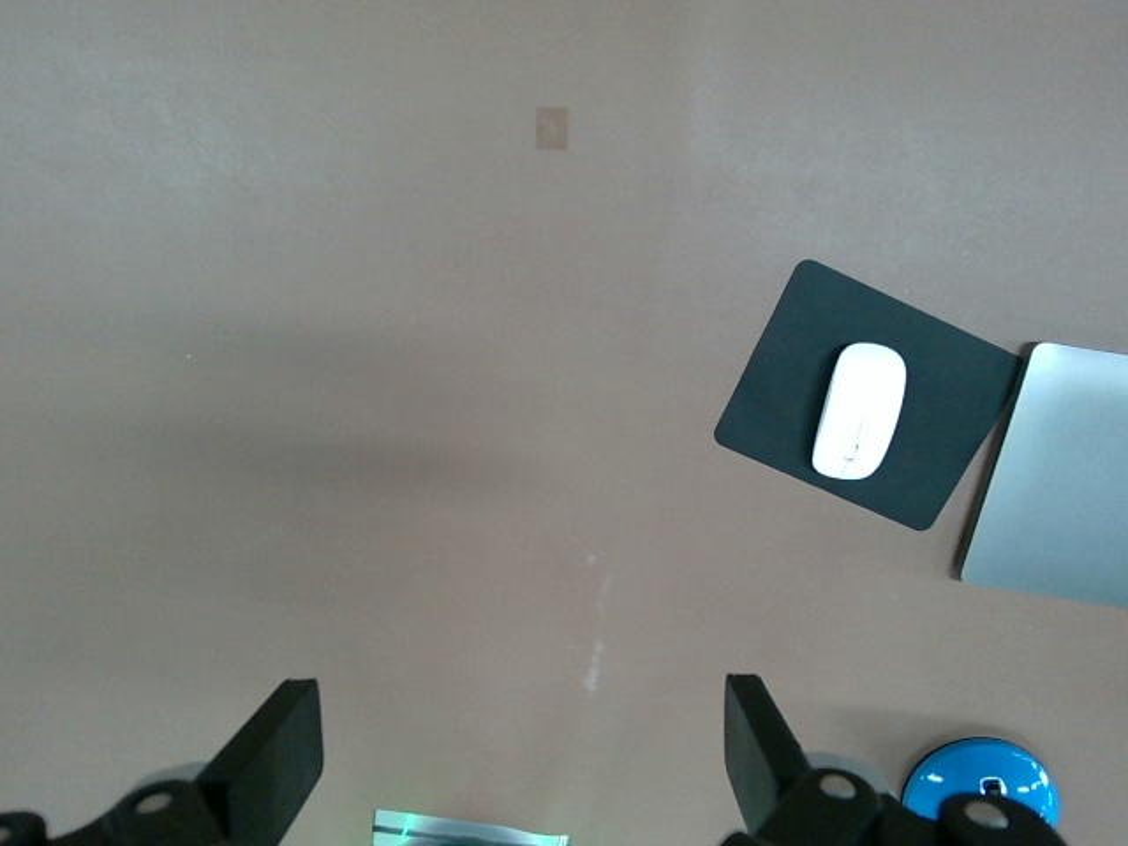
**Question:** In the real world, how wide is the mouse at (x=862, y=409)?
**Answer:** ~6.1 centimetres

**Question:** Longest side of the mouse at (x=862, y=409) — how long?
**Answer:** ~10.9 centimetres

